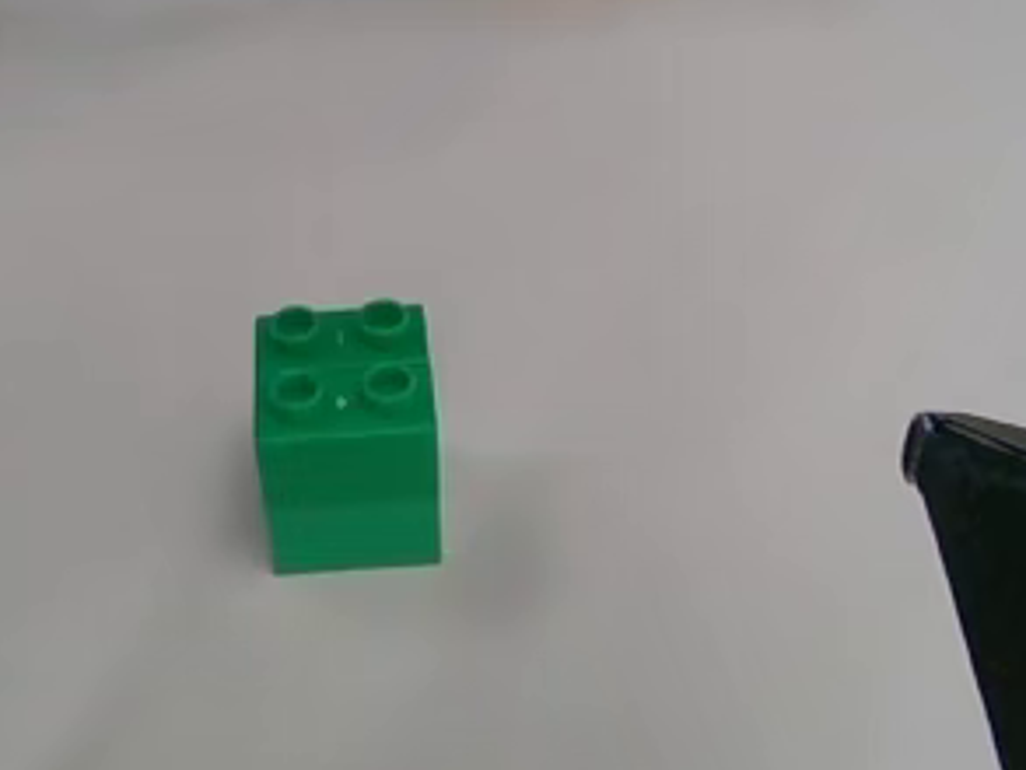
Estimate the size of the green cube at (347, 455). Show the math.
Actual size ≈ 4.5 cm
Opposite edges: (337, 310), (355, 568)
Size in the image = sqrt((355 - 337)^2 + (568 - 310)^2) = 259 px
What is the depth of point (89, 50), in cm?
38.3
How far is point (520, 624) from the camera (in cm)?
23.2
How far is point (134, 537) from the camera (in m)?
0.251
